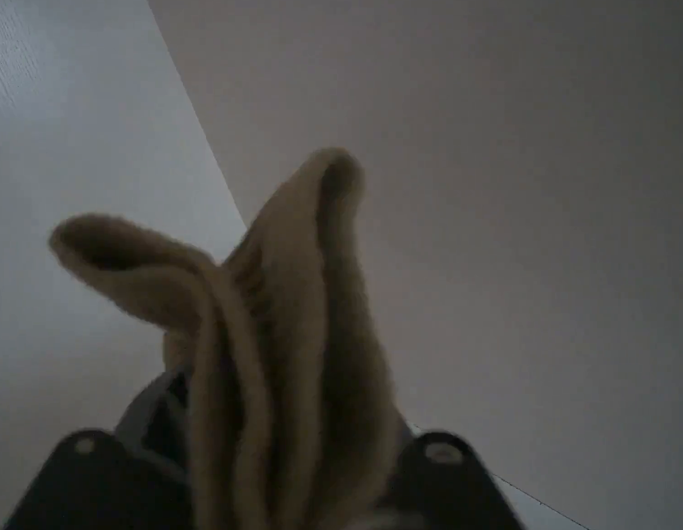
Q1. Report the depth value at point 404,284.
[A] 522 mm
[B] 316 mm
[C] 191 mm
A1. B

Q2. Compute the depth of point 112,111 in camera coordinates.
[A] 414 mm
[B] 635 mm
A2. A

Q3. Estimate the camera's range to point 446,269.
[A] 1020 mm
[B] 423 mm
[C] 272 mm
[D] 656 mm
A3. C

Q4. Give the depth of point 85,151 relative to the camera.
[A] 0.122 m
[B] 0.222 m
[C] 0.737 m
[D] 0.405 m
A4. D

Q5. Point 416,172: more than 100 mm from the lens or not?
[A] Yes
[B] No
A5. A

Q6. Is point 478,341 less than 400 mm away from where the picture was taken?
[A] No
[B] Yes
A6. B

